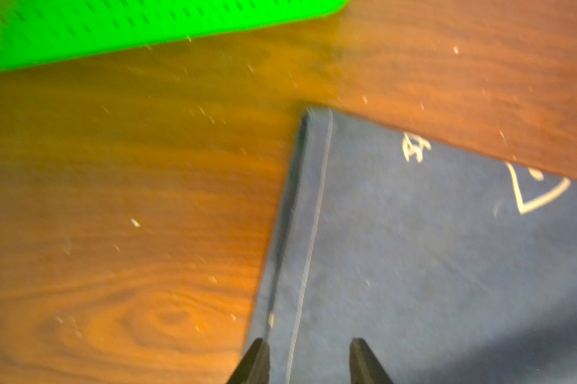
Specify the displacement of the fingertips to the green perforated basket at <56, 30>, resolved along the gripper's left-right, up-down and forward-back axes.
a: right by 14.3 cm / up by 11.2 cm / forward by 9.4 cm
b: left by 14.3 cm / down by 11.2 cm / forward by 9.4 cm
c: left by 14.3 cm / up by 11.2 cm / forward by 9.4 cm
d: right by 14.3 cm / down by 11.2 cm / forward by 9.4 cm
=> c
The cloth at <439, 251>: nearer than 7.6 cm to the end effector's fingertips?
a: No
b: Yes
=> a
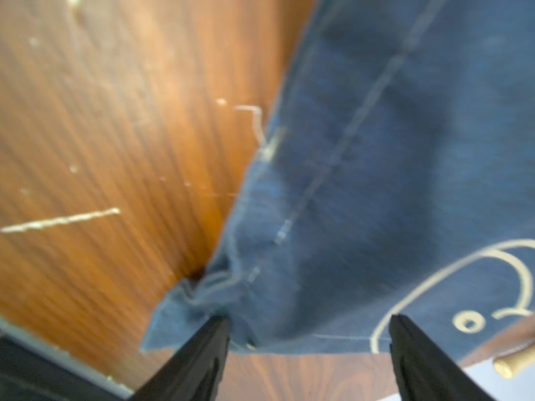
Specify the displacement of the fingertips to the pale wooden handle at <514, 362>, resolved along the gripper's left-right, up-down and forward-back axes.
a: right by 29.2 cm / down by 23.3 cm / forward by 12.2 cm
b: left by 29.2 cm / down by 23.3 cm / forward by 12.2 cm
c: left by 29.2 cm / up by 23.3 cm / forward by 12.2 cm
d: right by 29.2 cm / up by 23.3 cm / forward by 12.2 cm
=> a
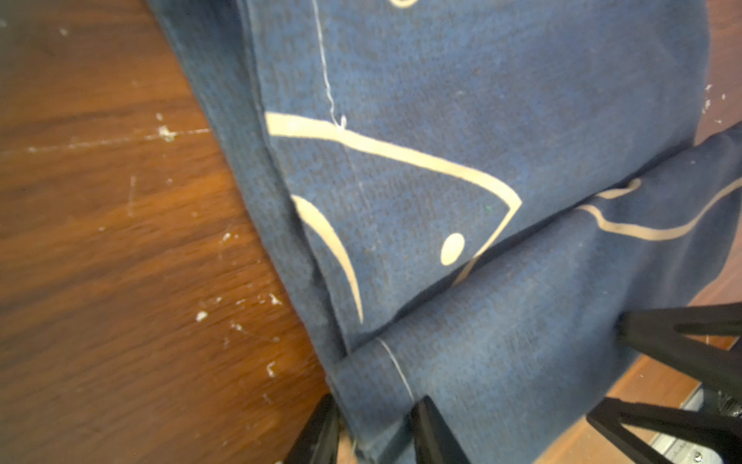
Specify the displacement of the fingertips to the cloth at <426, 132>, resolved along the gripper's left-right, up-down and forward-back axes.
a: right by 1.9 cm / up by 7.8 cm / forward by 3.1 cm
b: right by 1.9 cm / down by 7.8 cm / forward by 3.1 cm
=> a
